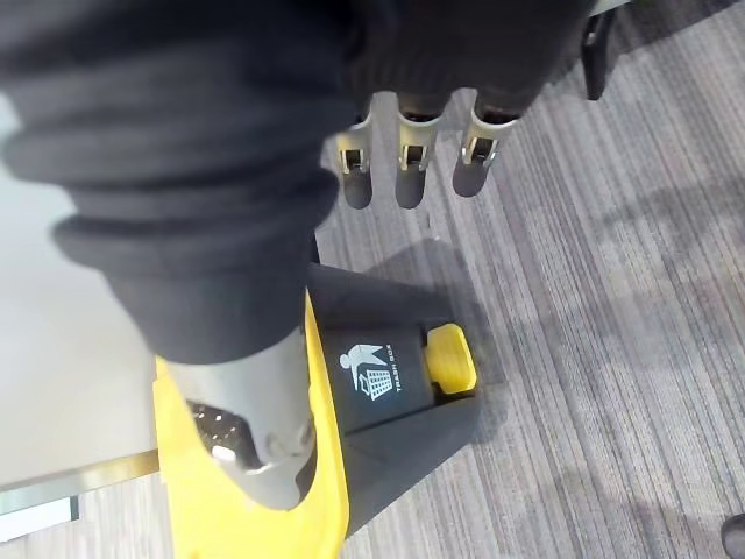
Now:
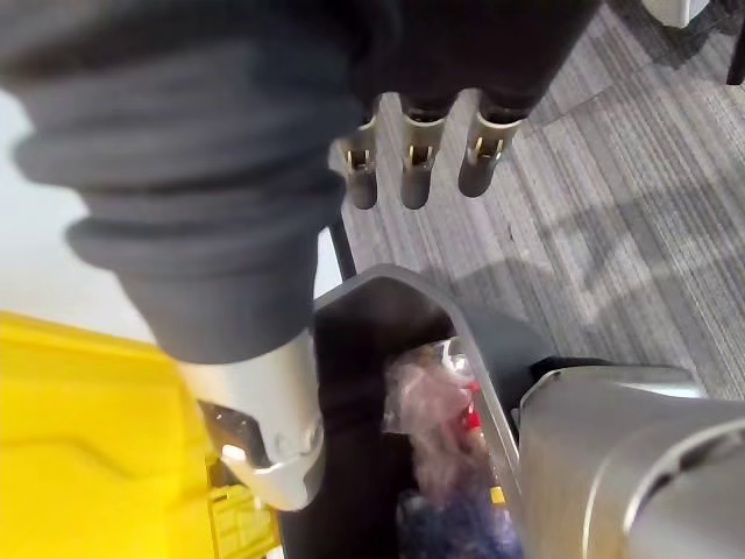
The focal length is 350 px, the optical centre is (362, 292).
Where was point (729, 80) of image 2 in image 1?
[588, 96]
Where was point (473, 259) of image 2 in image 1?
[401, 241]
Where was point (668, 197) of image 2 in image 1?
[536, 195]
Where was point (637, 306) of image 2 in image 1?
[508, 283]
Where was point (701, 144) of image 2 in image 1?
[564, 151]
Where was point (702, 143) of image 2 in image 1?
[565, 150]
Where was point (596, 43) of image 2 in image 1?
hidden
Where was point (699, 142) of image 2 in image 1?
[562, 149]
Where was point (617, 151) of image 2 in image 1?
[505, 156]
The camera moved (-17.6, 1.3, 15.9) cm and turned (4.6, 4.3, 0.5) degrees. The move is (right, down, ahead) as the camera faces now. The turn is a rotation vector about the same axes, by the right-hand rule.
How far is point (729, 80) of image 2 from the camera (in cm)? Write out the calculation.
Same point in image 1: (588, 96)
Lens distortion: too large to triangulate
Depth by eye ≈ 46.4 cm
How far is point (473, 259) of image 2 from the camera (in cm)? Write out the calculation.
Same point in image 1: (401, 241)
Lens distortion: small
Corrected for the turn = (401, 241) rotated by (-4.6, -4.3, -0.5) degrees = (374, 269)
Parallax in x = 374 - 473 = -99 px
Pixels from centre = 374 - 362 = 12 px
Depth = (focal length * move right - pixels from centre * move ahead) / parallax = (350 * (-17.6) - 12 * 15.9) / (-99) = (-6160 - 190.8) / (-99) = -6350.8 / (-99) = 64.1 cm
